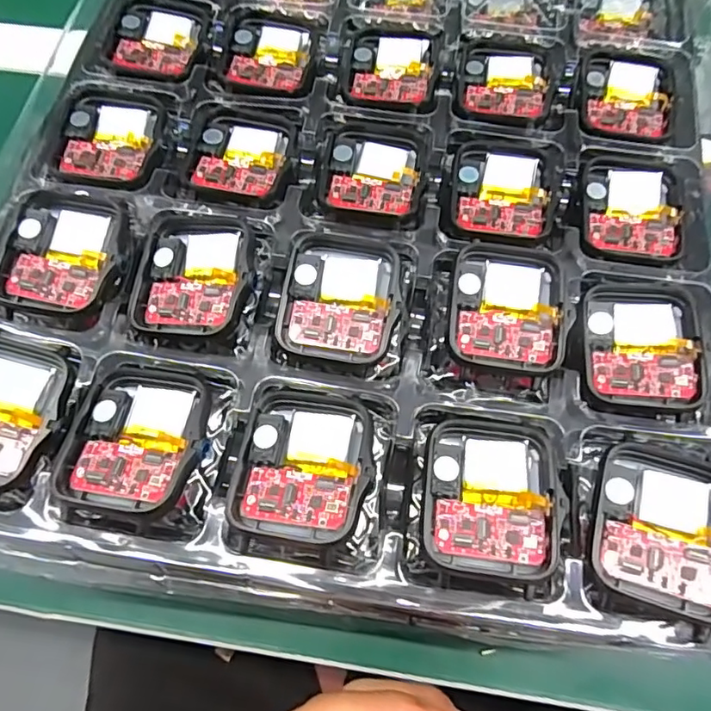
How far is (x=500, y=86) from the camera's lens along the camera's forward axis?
0.713 ft

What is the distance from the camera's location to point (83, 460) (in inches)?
6.04

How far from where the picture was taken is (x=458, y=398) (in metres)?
0.172

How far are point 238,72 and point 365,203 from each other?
8.5 cm

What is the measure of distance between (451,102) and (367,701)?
0.717 feet

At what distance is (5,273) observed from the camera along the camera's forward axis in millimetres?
176

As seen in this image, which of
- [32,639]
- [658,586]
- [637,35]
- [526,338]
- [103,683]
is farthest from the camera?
[32,639]

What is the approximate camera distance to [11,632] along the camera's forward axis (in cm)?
91.8

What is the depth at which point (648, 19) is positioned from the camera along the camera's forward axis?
23.9cm

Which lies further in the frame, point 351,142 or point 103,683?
point 103,683

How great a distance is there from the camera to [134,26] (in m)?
0.225

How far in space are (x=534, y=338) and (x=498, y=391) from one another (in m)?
0.020

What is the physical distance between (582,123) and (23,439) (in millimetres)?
226

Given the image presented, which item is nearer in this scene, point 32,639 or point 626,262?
point 626,262

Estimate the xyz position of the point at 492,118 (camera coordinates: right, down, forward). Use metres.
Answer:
(0.054, -0.094, 0.210)

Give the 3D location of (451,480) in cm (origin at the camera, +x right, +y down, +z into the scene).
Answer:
(2.8, 3.6, 15.2)

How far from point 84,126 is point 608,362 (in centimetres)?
21.1

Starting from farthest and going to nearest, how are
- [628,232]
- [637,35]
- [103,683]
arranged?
[103,683]
[637,35]
[628,232]

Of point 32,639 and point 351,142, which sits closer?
point 351,142

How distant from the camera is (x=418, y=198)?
0.192m

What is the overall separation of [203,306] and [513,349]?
101 mm

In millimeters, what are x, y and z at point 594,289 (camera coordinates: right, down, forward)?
(80, -22, 179)

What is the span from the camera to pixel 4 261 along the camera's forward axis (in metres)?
0.177
